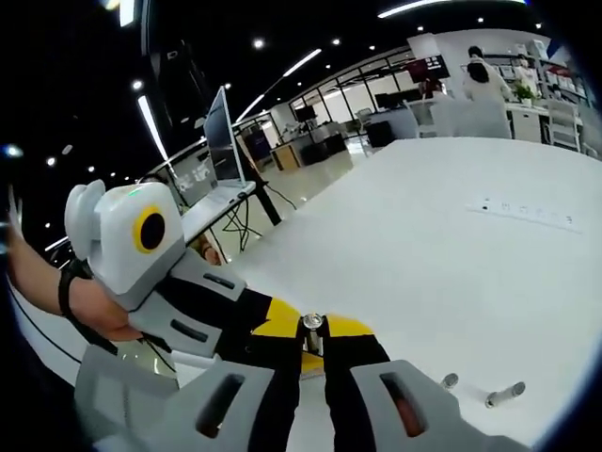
The point at (449, 245) vs the metal pin located at (310, 325): is the first one farther from the camera? (yes/no)
yes

How much farther from the viewer is the point at (324, 169) than the point at (470, 264)? Roughly is fine.
The depth of the point at (324, 169) exceeds that of the point at (470, 264) by 146 inches.

Compute the depth of the point at (475, 169) in camera coordinates. Roughly is fine.
Looking through the camera, the point at (475, 169) is about 15 inches away.

